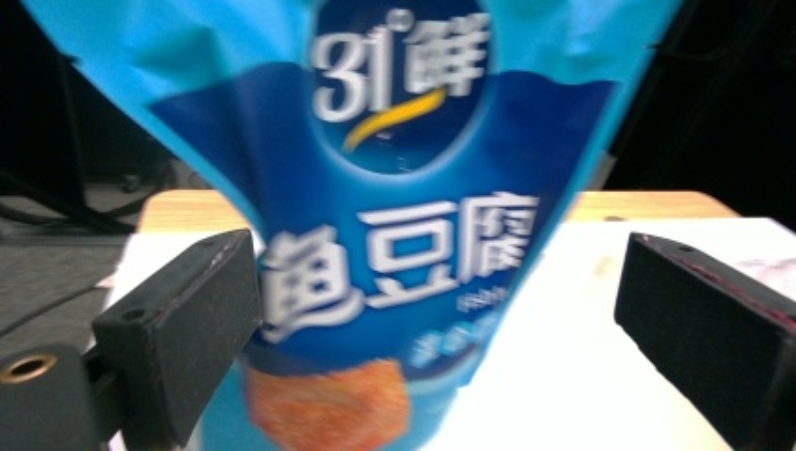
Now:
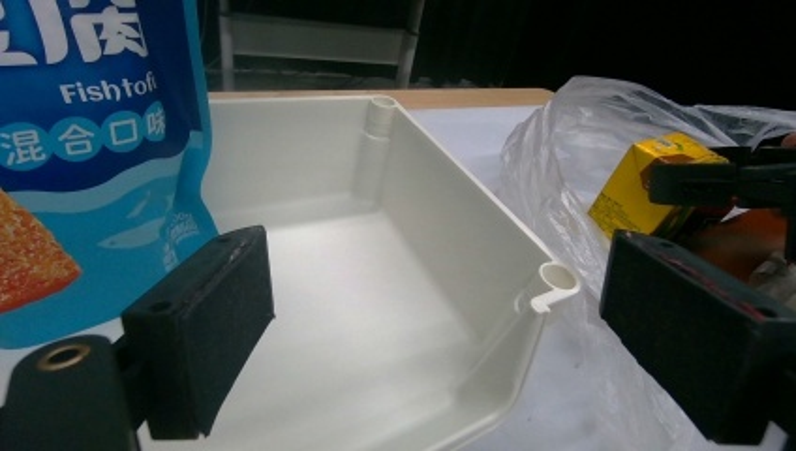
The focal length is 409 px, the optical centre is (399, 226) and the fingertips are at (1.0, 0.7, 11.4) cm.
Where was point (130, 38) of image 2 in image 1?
[512, 256]
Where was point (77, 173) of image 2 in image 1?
[445, 364]
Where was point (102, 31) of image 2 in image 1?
[496, 252]
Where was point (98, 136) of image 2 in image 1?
[471, 334]
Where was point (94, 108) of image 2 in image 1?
[475, 311]
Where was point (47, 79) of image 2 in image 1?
[456, 295]
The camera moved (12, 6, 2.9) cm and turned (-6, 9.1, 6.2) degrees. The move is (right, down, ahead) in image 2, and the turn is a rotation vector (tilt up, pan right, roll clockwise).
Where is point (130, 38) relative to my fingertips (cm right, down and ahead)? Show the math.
Match in image 1: (512, 256)
Lens distortion: small
With the camera's turn undone = (512, 256) rotated by (6, -9.1, -6.2) degrees = (445, 204)
Shift in x = 445 - 130 = 315 px
Pixels from centre = 445 - 399 = 46 px
Depth = (focal length * move right - pixels from centre * move ahead) / shift = (409 * 12 - 46 * 2.9) / 315 = (4908 - 133.4) / 315 = 4774.6 / 315 = 15.2 cm
Right of the camera: about -10.1 cm
Down from the camera: about -7.1 cm
From the fingertips = (right, down, depth) - fingertips = (-10.1, -7.1, 15.2) - (1.0, 0.7, 11.4) = (-11.1, -7.8, 3.8) cm
If I closed now, would that point be between the fingertips? no
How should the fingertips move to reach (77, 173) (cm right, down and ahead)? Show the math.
Match in image 1: (445, 364)
Lens distortion: small
With the camera's turn undone = (445, 364) rotated by (6, -9.1, -6.2) degrees = (391, 315)
Shift in x = 391 - 77 = 314 px
Pixels from centre = 391 - 399 = -8 px
Depth = (focal length * move right - pixels from centre * move ahead) / shift = (409 * 12 - (-8) * 2.9) / 314 = (4908 - (-23.2)) / 314 = 4931.2 / 314 = 15.7 cm
Right of the camera = (x - centre x) * depth / focal length = (77 - 399) * 15.7 / 409 = -12.4 cm
Down from the camera = (y - centre y) * depth / focal length = (173 - 226) * 15.7 / 409 = -2.0 cm
From the fingertips = (right, down, depth) - fingertips = (-12.4, -2.0, 15.7) - (1.0, 0.7, 11.4) = (-13.4, -2.7, 4.3) cm
If I closed now, would that point be between the fingertips? no
